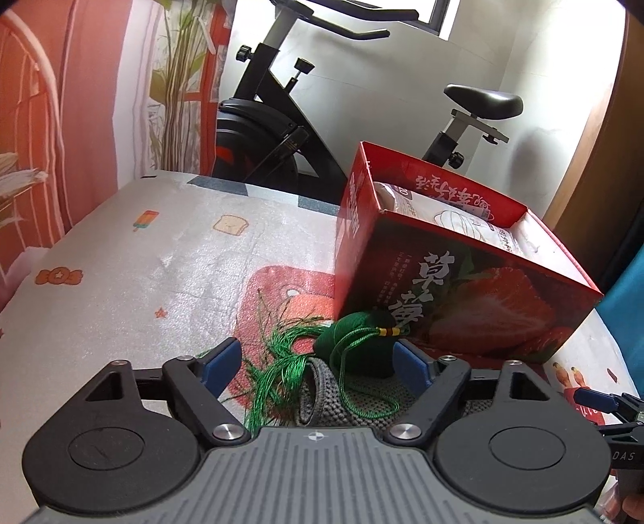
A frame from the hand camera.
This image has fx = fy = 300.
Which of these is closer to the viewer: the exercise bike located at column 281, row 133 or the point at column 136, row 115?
the point at column 136, row 115

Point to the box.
column 462, row 290

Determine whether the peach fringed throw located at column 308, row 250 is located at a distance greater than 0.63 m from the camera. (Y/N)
peach fringed throw not visible

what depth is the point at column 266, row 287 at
0.311 m

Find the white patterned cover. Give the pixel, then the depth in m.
column 141, row 282, 0.266 m

